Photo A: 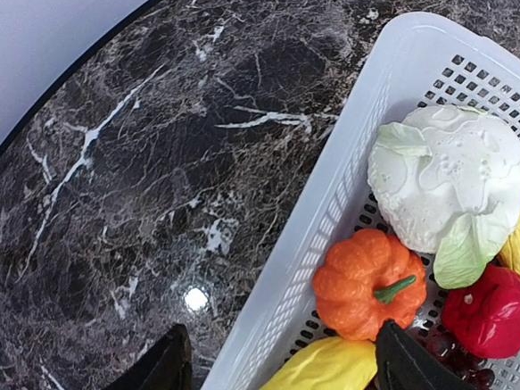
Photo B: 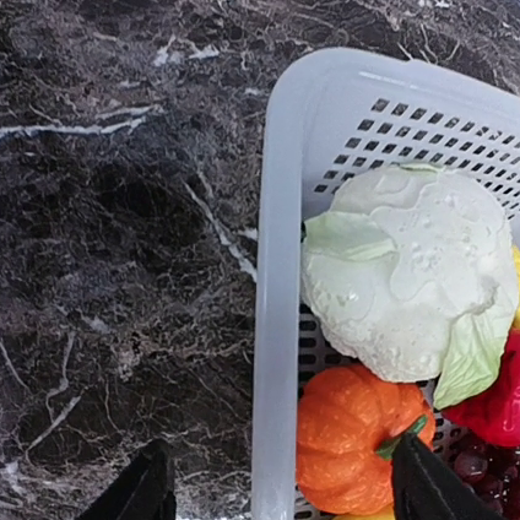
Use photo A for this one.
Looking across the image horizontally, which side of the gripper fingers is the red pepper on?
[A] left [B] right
B
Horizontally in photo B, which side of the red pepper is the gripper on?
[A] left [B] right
A
